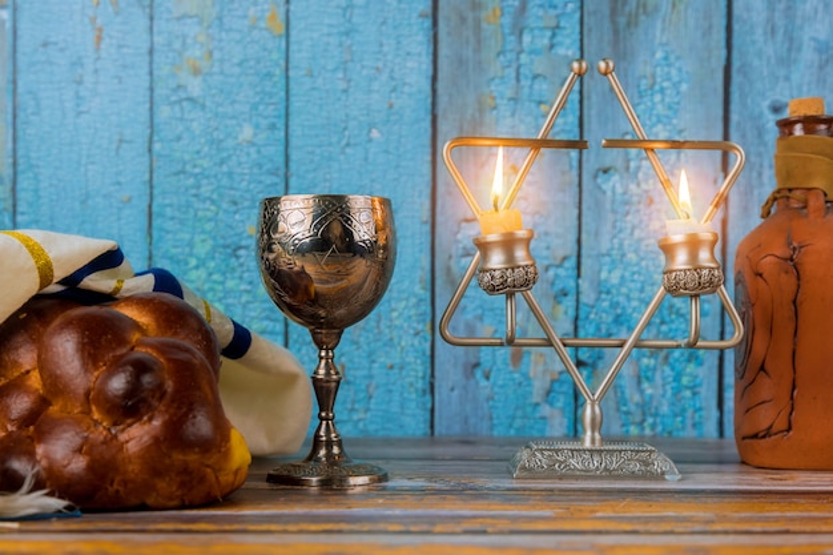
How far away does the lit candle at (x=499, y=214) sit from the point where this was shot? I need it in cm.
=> approximately 80.0 cm
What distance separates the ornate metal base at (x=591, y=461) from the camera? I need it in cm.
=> approximately 80.2 cm
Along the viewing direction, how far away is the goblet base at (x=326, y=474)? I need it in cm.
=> approximately 78.6 cm
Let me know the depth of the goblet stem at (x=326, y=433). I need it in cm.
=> approximately 80.8 cm
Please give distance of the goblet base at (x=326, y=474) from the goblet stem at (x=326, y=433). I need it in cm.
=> approximately 2.9 cm
